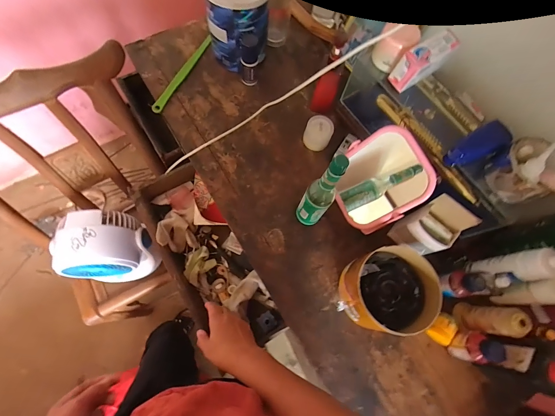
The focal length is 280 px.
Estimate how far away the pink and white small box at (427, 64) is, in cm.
47.4
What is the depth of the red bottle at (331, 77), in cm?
58.5
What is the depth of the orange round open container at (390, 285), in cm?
50.1
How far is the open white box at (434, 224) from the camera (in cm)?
52.3
